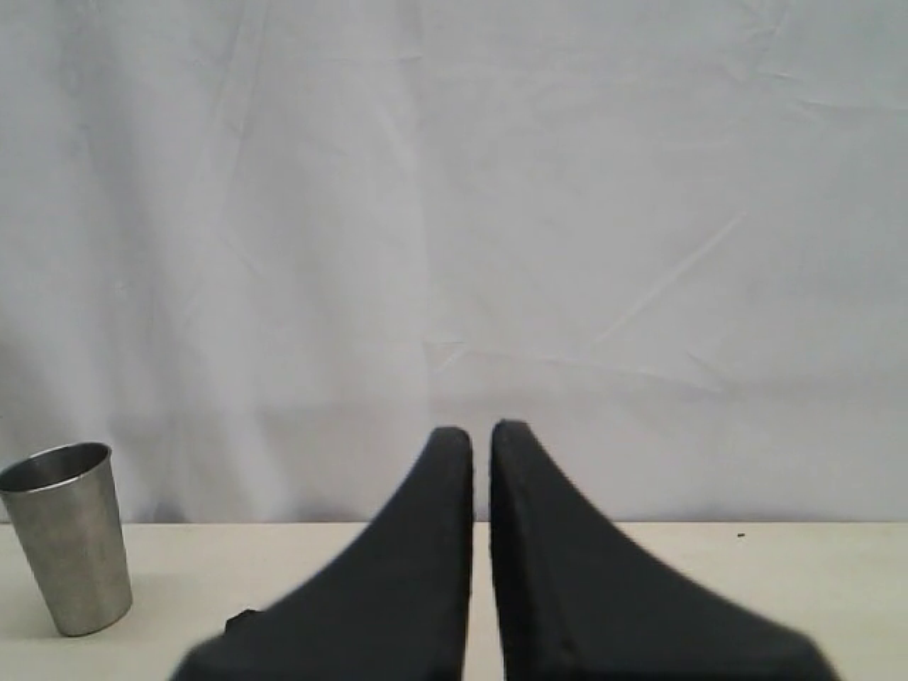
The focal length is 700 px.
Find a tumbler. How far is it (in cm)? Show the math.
Position in the image: (63, 535)
Edge pixels: (52, 450), (79, 635)
Apparent size = √((79 - 52)² + (635 - 450)²) = 187 px
Physical size ≈ 16.1 cm
Distance from the camera = focal length · physical size / apparent size = 700 · 16.1 / 187 = 60.3 cm
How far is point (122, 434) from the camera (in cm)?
75.9
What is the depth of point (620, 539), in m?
0.08
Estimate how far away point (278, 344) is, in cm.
70.3
